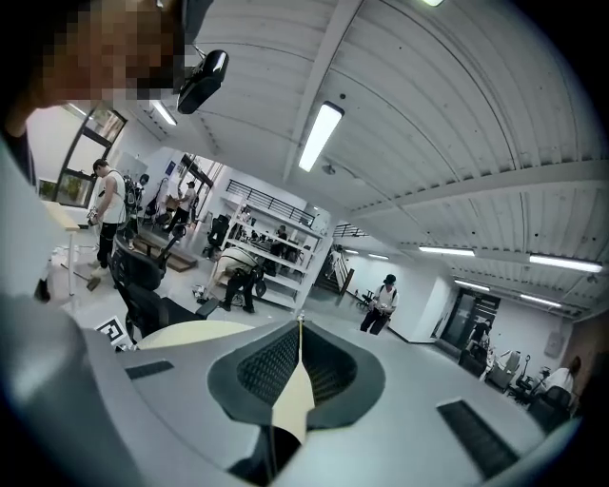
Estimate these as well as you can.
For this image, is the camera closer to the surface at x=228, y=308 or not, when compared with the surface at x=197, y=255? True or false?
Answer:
true
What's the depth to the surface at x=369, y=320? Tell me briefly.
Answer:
Depth: 2.8 metres.
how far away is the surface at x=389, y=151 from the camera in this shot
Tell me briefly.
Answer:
Approximately 1.4 metres.
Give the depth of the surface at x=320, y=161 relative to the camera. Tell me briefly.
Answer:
2.3 metres or so.
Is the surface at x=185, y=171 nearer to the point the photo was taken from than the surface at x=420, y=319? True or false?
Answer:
false
